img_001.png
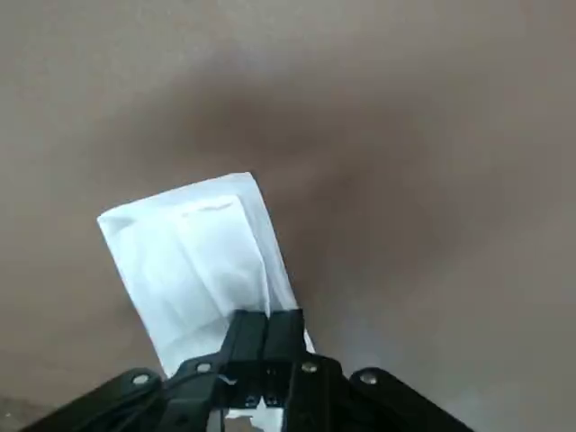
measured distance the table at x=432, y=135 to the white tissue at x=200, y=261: 0.113 metres
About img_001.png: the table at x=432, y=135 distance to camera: 0.139 metres
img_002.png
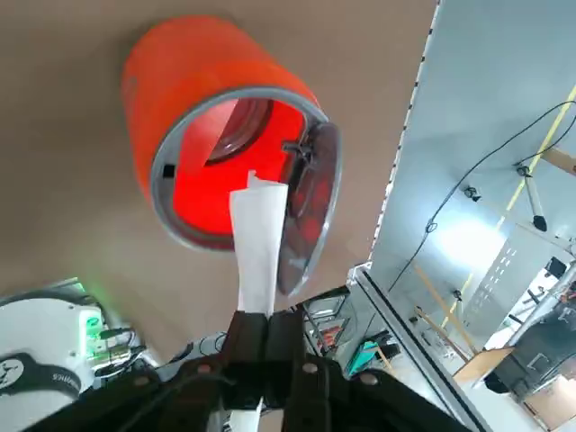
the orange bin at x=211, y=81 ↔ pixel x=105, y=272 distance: 0.419 metres
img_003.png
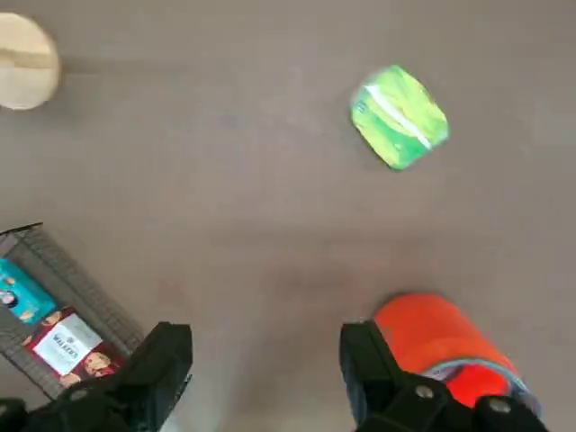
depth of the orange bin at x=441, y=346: 0.438 metres
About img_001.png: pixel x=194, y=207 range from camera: 0.149 metres
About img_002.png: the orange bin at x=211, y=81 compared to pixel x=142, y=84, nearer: the orange bin at x=211, y=81
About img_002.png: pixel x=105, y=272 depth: 0.546 metres
